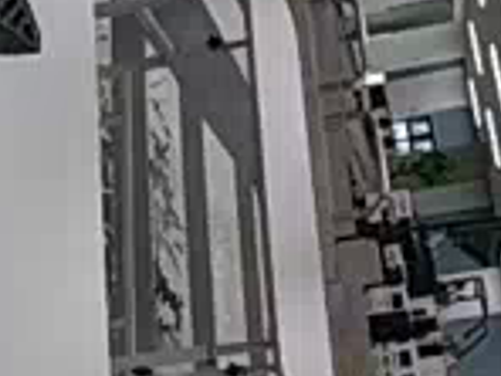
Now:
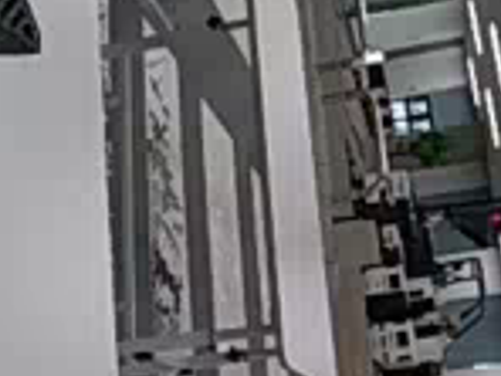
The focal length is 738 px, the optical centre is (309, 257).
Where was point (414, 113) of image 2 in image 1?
[416, 133]
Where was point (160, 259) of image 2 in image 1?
[161, 277]
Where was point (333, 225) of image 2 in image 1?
[335, 244]
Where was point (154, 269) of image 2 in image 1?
[155, 286]
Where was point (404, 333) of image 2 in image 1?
[407, 353]
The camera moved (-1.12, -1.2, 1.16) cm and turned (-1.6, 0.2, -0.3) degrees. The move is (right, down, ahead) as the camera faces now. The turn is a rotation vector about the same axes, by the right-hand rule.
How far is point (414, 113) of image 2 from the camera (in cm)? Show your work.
Match in image 1: (416, 133)
Lens distortion: small
Without the rotation = (416, 133) rotated by (1.6, -0.2, 0.3) degrees = (415, 112)
Parallax in x = 415 − 414 = 1 px, too small to triangulate
Estimated depth ≈ 1005.8 cm
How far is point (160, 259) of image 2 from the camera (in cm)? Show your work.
Match in image 1: (161, 277)
Lens distortion: small
Without the rotation = (161, 277) rotated by (1.6, -0.2, 0.3) degrees = (158, 256)
Parallax in y = 256 − 259 = -3 px, too small to triangulate
Estimated depth ≈ 286.8 cm
